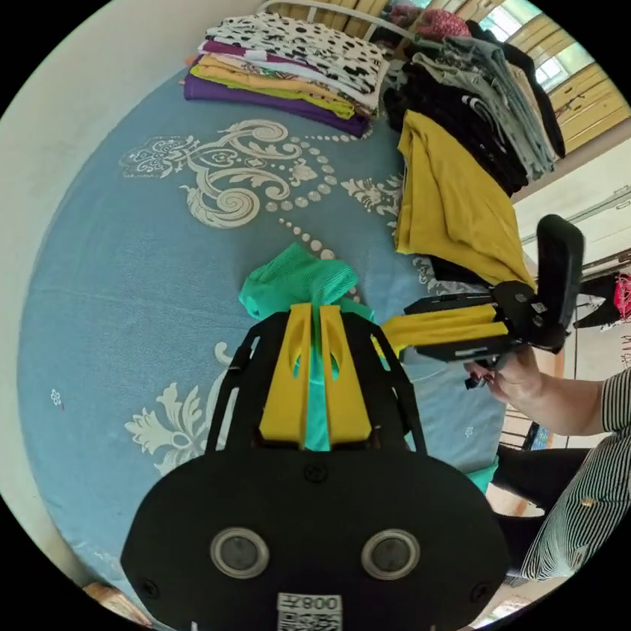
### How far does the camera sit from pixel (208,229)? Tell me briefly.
The camera sees pixel (208,229) at a depth of 26.9 cm.

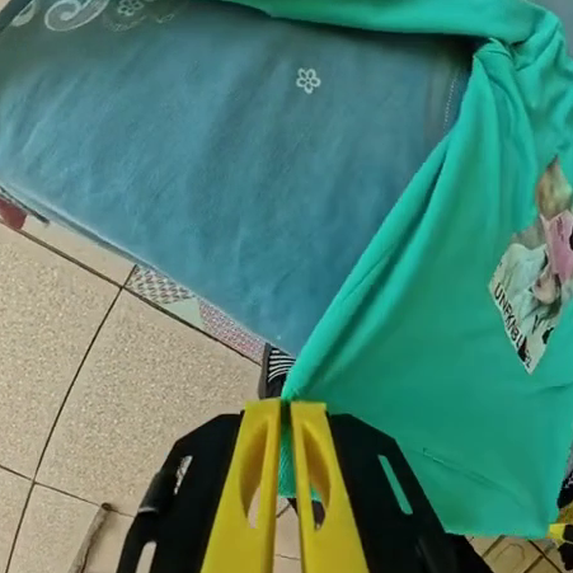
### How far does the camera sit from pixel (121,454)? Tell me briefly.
The camera sees pixel (121,454) at a depth of 93.6 cm.

